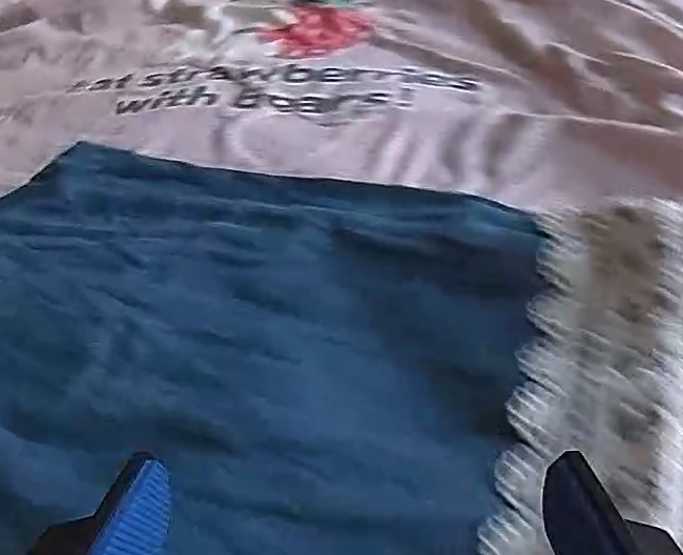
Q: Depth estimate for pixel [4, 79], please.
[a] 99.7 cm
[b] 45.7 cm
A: [b]
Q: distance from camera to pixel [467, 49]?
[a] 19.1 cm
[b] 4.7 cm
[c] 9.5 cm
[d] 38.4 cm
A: [d]
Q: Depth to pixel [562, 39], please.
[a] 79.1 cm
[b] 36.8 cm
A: [b]
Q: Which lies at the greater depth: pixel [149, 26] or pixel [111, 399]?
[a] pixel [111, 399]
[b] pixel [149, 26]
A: [b]
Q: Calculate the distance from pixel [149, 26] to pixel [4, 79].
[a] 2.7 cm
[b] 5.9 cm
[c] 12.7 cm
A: [c]
